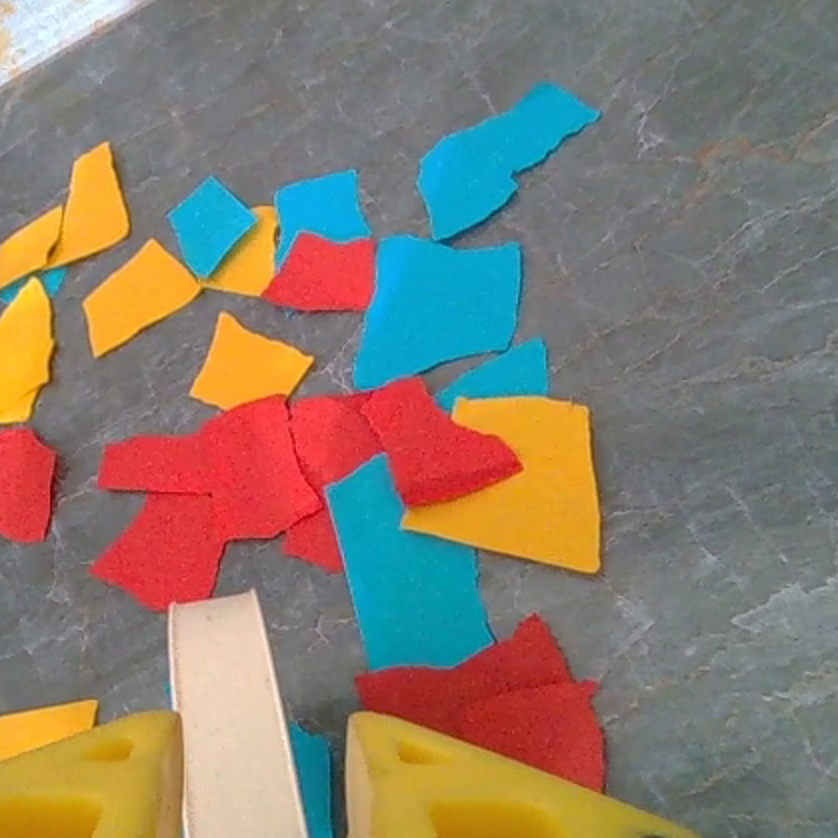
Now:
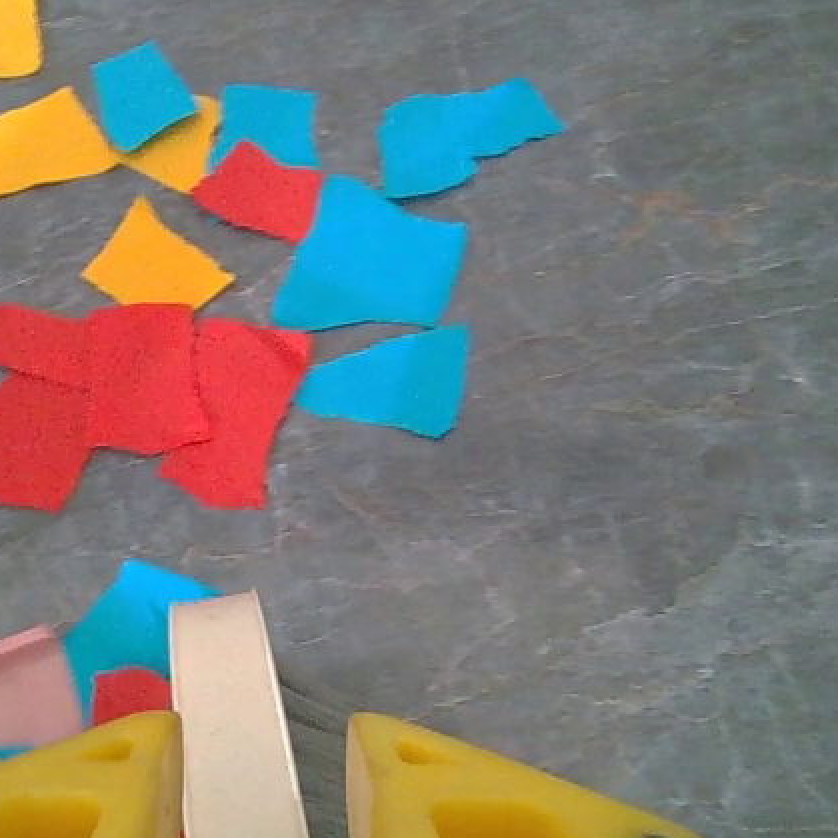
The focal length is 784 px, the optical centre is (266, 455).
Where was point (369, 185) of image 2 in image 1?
[418, 235]
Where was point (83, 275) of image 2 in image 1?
[190, 394]
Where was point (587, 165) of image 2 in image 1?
[631, 140]
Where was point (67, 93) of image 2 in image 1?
[152, 243]
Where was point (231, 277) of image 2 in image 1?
[311, 358]
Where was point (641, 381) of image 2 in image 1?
[740, 340]
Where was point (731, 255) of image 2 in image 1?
[817, 176]
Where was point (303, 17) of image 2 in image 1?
[331, 105]
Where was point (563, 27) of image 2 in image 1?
[577, 17]
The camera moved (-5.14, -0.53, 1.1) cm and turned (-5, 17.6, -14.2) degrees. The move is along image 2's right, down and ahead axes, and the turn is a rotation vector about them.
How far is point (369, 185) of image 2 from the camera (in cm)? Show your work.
Same point in image 1: (418, 235)
Lens distortion: small
Corrected for the turn = (418, 235) rotated by (5, -17.6, 14.2) degrees = (236, 180)
Parallax in x = 236 - 369 = -133 px
Pixels from centre = 236 - 266 = -30 px
Depth = (focal length * move right - pixels from centre * move ahead) / parallax = (784 * (-5.14) - (-30) * 1.1) / (-133) = (-4029.76 - (-33)) / (-133) = -3996.76 / (-133) = 30.1 cm
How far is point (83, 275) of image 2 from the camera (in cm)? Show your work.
Same point in image 1: (190, 394)
Lens distortion: small
Corrected for the turn = (190, 394) rotated by (5, -17.6, 14.2) degrees = (-40, 267)
Parallax in x = -40 - 83 = -123 px
Pixels from centre = -40 - 266 = -306 px
Depth = (focal length * move right - pixels from centre * move ahead) / parallax = (784 * (-5.14) - (-306) * 1.1) / (-123) = (-4029.76 - (-336.6)) / (-123) = -3693.16 / (-123) = 30.0 cm
